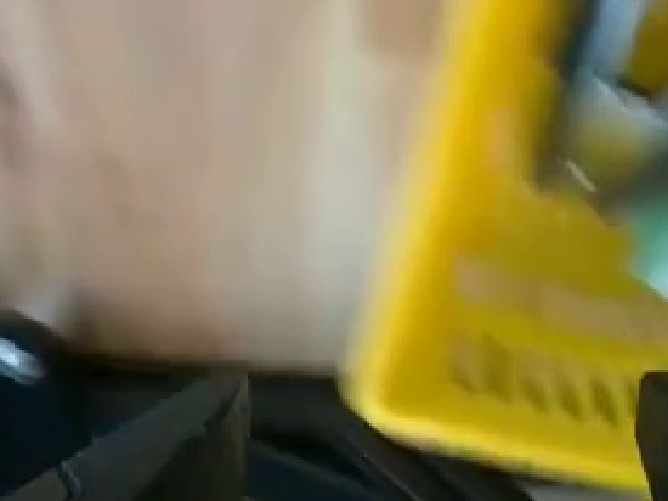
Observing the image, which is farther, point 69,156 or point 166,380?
point 166,380

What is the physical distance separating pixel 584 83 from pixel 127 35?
9.5 centimetres

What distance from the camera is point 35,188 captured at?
0.193 meters

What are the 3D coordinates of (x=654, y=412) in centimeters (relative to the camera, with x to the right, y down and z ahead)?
(4.0, 2.0, 9.5)

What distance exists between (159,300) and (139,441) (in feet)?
0.423

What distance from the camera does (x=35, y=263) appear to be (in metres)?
0.204

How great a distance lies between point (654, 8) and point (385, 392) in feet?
0.300

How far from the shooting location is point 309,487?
199mm

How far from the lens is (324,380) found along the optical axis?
0.210 meters

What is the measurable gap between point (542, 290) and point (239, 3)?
0.090 metres

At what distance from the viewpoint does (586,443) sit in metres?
0.147

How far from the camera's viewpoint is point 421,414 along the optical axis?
14.6 cm

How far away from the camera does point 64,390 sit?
0.200 meters

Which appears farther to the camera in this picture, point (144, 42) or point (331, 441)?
point (331, 441)

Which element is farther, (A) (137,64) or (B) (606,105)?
(A) (137,64)

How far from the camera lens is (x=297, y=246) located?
0.637 feet

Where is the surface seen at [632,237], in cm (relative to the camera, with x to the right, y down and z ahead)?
(6.6, -0.3, 17.2)
